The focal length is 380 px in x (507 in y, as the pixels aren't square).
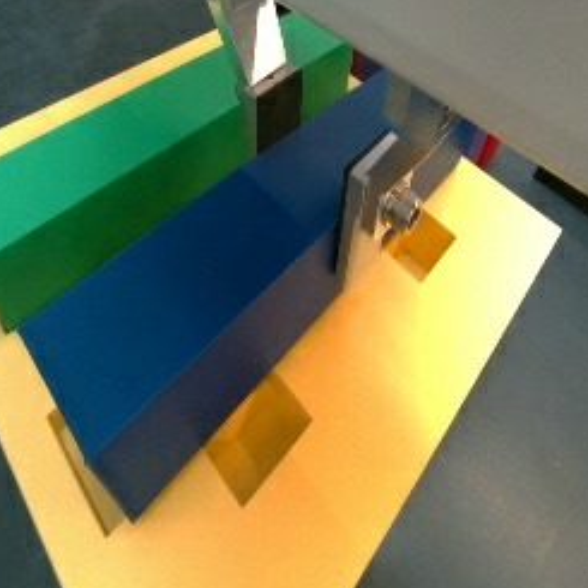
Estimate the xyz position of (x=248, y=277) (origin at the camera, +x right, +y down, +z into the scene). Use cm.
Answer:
(-1.3, -0.3, 10.4)

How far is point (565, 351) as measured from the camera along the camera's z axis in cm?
22.1

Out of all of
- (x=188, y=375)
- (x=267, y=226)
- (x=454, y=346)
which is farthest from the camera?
(x=454, y=346)

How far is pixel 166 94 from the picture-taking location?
16.9cm

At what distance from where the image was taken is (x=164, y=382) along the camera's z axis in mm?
87

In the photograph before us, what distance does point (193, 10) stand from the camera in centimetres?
33.7

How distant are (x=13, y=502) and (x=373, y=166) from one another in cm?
17.3

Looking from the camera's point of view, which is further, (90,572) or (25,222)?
(25,222)

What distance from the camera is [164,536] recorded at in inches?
4.30

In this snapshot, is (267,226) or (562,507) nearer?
(267,226)

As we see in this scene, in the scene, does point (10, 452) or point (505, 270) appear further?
point (505, 270)

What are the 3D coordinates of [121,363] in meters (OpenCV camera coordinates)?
(-0.041, 0.012, 0.088)

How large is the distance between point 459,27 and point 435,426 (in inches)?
4.16

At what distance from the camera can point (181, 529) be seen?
0.111 metres

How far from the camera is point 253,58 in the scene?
0.127m

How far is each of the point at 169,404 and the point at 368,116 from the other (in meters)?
0.112

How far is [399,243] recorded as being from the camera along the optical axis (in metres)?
0.199

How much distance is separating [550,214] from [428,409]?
0.703 ft

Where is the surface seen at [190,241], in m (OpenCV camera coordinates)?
(-0.030, -0.012, 0.110)

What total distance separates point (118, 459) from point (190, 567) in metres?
0.039

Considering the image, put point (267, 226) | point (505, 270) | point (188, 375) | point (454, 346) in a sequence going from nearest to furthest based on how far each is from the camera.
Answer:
point (188, 375) → point (267, 226) → point (454, 346) → point (505, 270)

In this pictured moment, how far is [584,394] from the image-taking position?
20.8cm

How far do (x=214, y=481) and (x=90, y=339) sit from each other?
0.052m
